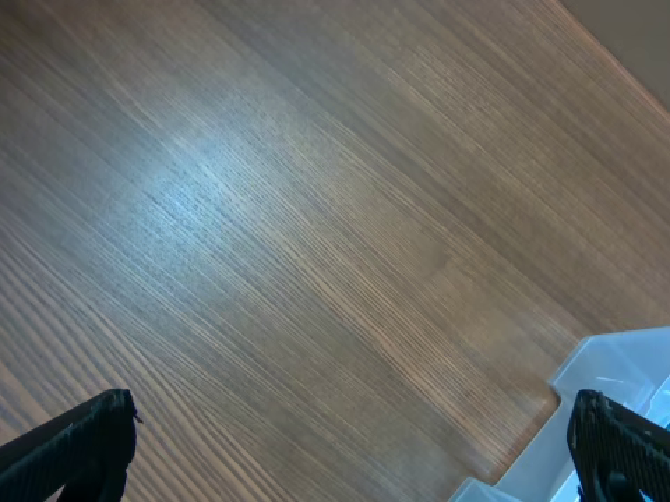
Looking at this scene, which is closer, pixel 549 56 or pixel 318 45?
pixel 318 45

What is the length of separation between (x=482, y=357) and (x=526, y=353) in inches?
1.62

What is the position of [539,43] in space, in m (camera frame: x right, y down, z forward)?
(0.199, -0.202, 0.430)

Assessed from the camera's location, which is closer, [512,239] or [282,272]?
[282,272]

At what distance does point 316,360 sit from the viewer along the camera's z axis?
1.153 feet

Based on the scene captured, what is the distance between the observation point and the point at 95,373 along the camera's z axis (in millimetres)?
328

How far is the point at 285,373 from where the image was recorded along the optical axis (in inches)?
13.65

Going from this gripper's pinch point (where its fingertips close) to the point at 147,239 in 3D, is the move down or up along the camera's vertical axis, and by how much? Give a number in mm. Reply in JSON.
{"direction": "up", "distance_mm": 43}

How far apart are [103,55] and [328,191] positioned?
0.209m

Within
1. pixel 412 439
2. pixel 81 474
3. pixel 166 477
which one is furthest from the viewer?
pixel 412 439

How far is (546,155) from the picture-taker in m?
0.411

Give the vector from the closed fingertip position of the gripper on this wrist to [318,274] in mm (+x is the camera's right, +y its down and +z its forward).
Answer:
(-16, -16, 267)

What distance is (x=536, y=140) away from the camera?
0.412m

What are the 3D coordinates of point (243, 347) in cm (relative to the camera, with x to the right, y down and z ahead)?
(-6.9, 7.3, 34.5)

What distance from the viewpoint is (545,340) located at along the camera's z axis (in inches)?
14.98

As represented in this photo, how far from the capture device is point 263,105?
37.9 centimetres

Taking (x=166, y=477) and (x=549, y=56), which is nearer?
(x=166, y=477)

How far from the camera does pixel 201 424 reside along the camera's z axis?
1.092ft

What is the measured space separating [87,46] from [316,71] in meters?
0.182

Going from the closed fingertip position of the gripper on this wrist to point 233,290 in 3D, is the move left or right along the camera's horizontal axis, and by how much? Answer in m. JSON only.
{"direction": "left", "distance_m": 0.081}

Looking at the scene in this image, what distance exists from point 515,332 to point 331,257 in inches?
6.67

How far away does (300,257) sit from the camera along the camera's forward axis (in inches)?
14.29

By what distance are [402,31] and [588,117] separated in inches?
7.74

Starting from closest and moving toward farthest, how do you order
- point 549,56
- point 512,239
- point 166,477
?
point 166,477
point 512,239
point 549,56

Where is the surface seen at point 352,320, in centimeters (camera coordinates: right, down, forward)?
(1.4, 5.5, 36.0)

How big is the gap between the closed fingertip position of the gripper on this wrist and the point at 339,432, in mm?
271

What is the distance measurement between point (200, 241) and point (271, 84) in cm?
14.5
